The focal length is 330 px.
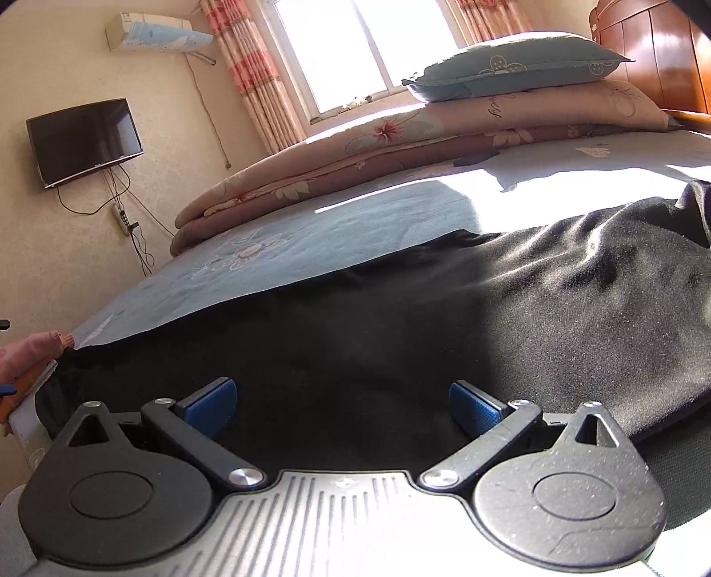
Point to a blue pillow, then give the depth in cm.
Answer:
(510,66), 64.7 cm

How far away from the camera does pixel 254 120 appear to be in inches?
94.12

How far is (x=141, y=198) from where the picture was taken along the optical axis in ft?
5.579

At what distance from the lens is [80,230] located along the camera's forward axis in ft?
4.324

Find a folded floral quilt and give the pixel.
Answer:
(378, 150)

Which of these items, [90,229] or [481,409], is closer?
[481,409]

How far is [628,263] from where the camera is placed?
0.162 meters

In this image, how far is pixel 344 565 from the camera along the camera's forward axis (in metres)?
0.037

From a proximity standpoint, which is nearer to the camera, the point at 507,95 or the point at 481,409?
the point at 481,409

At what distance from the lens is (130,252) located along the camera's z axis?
1617 millimetres

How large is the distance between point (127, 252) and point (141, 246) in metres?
0.106

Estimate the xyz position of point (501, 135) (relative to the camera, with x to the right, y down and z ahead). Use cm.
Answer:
(45.1, -49.1, 78.6)

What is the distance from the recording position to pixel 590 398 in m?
0.112

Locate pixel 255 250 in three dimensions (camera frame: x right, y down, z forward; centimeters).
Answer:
(-18.3, -11.3, 65.6)

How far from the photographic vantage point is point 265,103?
2278mm

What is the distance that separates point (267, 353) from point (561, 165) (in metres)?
0.569

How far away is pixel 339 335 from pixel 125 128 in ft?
6.959

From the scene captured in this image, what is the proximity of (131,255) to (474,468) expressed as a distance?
203.2 centimetres

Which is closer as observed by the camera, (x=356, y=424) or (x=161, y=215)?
(x=356, y=424)
